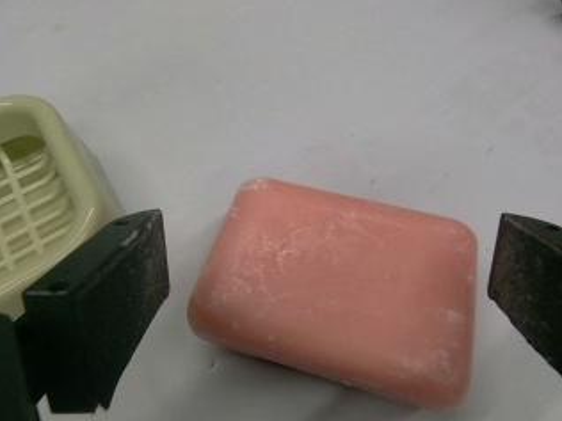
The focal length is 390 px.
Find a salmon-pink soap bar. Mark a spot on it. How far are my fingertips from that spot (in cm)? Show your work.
Where the fingertips would meet: at (323, 233), depth ≈ 11.4 cm
Salmon-pink soap bar: at (335, 290), depth ≈ 10.5 cm
Forward = object depth − fingertip depth = 10.5 − 11.4 = -0.9 cm
Right of the fingertips ≈ 0.3 cm
Down from the fingertips ≈ 1.5 cm
Total distance = √(forward² + right² + down²) = √((-0.9)² + 0.3² + 1.5²) = 1.8 cm
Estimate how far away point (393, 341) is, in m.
0.097
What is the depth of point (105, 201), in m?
0.123
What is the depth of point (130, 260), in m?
0.077
